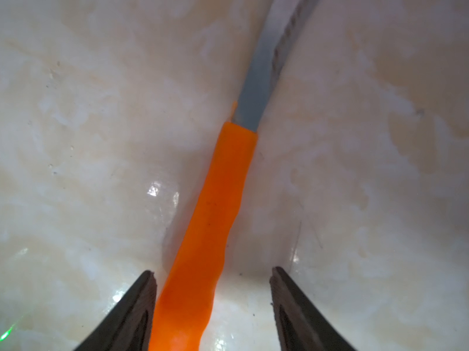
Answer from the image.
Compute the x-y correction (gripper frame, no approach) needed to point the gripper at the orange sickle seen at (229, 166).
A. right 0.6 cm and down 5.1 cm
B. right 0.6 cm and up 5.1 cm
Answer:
B. right 0.6 cm and up 5.1 cm
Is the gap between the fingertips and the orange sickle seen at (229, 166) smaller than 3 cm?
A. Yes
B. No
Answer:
B. No
